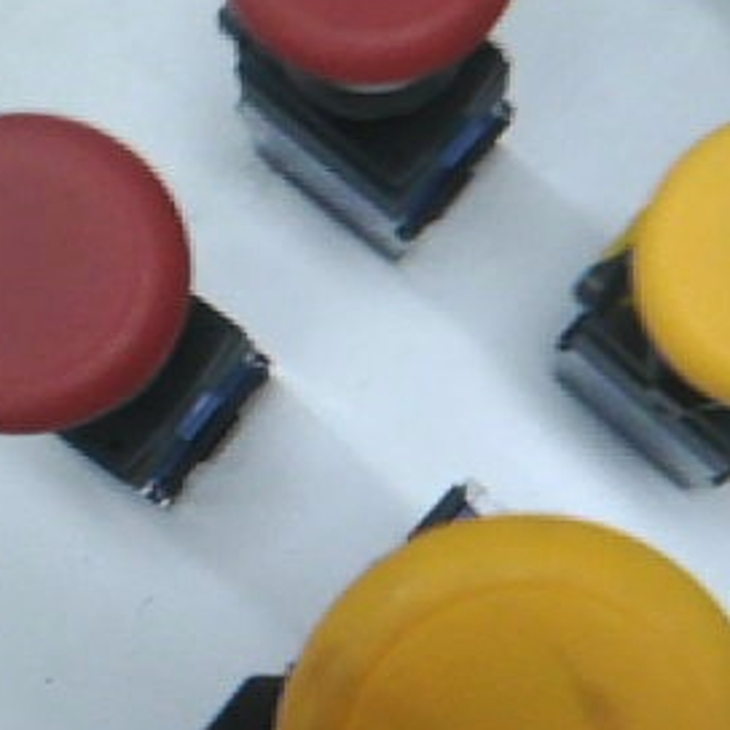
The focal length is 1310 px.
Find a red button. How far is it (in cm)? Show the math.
Pixel: (20, 245)
Edge pixels: (21, 116), (21, 430)
Apparent size = 430 - 116 = 314 px
Real size: about 3.7 cm
Depth = focal length * real size / apparent size = 1310 * 3.7 / 314 = 15.4 cm
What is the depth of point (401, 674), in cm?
10.6
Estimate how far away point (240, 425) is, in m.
0.227
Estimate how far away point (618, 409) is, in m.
0.218
